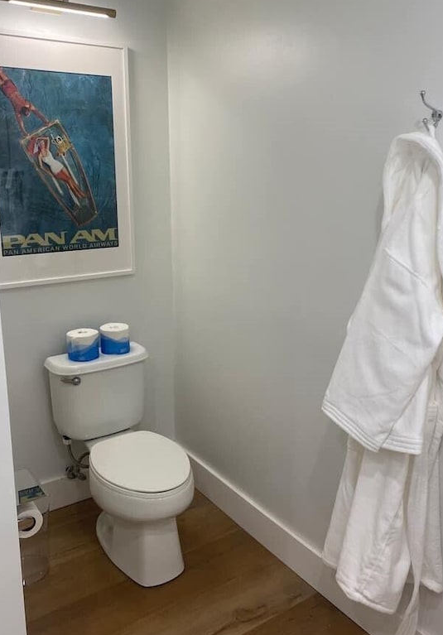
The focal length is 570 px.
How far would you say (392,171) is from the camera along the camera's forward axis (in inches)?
59.7

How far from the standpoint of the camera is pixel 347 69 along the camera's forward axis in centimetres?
168

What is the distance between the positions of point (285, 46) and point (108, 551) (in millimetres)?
1982

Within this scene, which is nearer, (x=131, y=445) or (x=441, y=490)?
(x=441, y=490)

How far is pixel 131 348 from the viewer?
8.19 feet

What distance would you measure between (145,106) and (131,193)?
14.9 inches

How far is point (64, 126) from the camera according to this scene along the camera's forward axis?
2264 mm

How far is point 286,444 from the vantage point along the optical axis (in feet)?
7.13

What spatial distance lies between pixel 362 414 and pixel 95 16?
1.76m

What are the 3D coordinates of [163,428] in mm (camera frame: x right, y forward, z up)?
(-289, 2879, -553)

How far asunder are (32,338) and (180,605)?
1181 millimetres

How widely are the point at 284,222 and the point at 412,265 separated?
0.65m

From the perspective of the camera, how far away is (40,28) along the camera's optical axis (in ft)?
7.05

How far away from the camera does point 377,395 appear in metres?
1.51

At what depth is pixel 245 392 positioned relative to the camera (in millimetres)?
2350

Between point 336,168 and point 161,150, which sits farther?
point 161,150

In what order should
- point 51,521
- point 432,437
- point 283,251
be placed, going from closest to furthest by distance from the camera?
point 432,437 < point 283,251 < point 51,521

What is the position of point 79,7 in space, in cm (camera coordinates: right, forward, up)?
(-51, 204, 111)

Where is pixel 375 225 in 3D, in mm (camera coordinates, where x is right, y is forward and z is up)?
(455, 1686, 271)

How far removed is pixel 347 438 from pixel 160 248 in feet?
4.12

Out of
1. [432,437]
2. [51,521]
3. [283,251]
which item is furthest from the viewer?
[51,521]

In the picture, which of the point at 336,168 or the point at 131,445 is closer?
the point at 336,168

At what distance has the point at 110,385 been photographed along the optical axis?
94.7 inches
